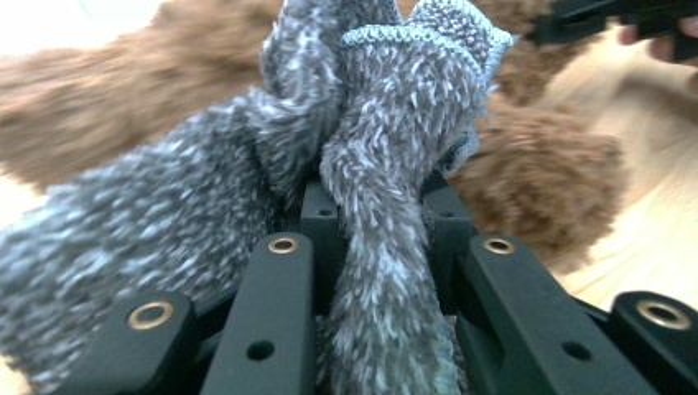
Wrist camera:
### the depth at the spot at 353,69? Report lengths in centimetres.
11 cm

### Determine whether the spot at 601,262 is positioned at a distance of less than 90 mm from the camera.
no

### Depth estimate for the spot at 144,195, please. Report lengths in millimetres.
86 mm

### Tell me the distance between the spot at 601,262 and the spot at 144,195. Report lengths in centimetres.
20 cm

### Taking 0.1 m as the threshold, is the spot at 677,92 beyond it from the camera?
yes

